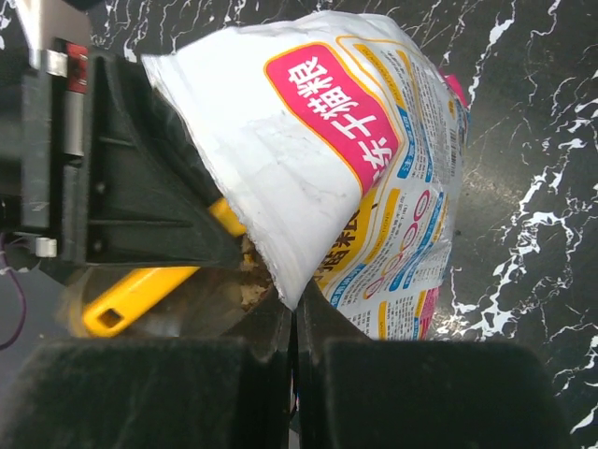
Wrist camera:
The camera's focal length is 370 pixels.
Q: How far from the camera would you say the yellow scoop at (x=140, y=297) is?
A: ~198 mm
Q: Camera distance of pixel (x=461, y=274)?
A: ~397 mm
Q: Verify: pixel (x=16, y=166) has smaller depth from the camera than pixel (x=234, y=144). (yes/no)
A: no
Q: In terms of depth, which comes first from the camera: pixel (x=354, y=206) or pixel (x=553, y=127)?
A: pixel (x=354, y=206)
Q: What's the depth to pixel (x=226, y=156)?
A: ~134 mm
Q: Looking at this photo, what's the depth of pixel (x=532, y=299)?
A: ~381 mm
